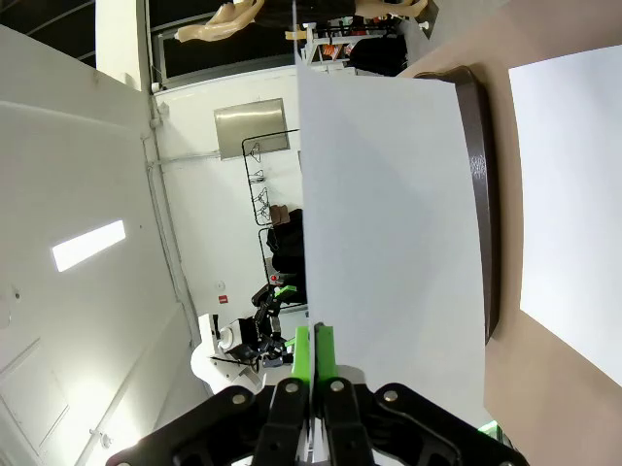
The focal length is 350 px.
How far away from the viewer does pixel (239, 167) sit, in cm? 414.7 cm
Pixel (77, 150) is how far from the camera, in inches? 91.3 in
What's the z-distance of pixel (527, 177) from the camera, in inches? 13.5 in
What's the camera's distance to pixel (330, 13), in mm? 1899 mm
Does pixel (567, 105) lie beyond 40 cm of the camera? no
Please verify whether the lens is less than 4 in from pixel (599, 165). no
